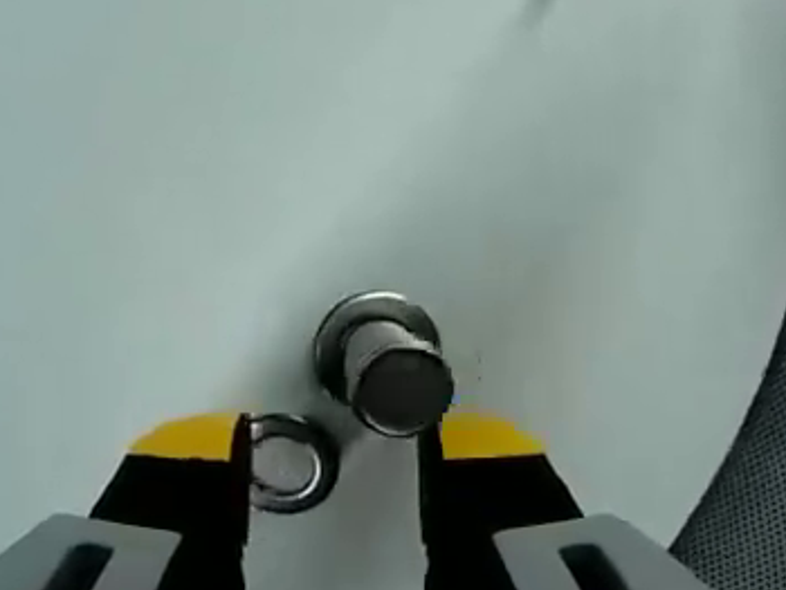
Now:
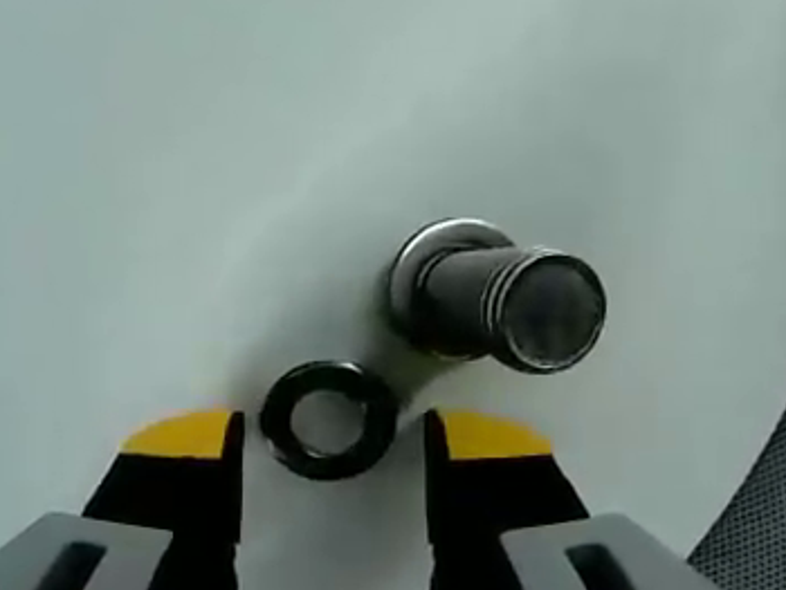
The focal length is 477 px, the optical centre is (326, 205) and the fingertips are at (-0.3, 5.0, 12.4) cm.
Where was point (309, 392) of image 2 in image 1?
[265, 439]
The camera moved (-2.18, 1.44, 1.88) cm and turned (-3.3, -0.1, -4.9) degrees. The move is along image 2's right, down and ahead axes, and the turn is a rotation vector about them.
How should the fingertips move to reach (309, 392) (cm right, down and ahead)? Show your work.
Match in image 1: (265, 439)
Lens distortion: too large to triangulate
Depth by eye ≈ 12.2 cm
Right of the camera ≈ -0.5 cm
Down from the camera ≈ 5.1 cm
Offset = (right, down, depth) - fingertips = (-0.5, 5.1, 12.2) - (-0.3, 5.0, 12.4) = (-0.2, 0.1, -0.2) cm
Between the fingers? yes
